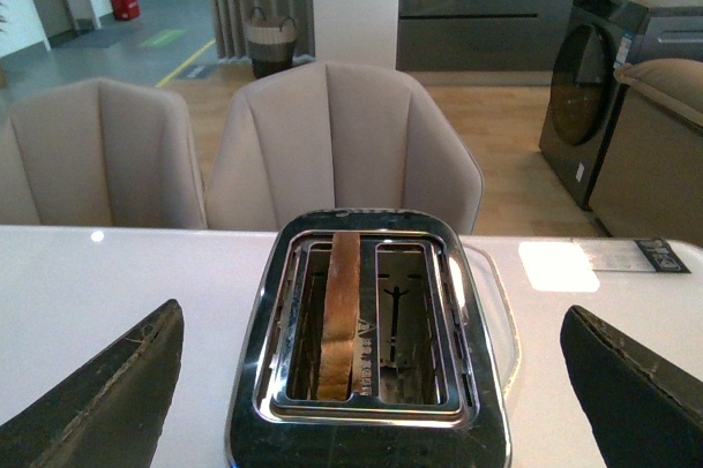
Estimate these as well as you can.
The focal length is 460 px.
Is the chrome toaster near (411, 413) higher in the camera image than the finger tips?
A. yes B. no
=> B.
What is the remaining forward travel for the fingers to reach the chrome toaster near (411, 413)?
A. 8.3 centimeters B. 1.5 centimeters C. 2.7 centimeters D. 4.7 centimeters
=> A.
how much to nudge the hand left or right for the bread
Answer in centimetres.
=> 0.3 centimeters to the left
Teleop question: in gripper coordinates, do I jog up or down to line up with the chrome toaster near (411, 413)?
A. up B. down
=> B.
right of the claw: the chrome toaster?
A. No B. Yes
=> B.
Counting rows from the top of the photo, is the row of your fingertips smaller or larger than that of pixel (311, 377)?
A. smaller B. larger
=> A.
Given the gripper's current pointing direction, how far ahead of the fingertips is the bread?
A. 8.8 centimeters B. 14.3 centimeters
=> B.
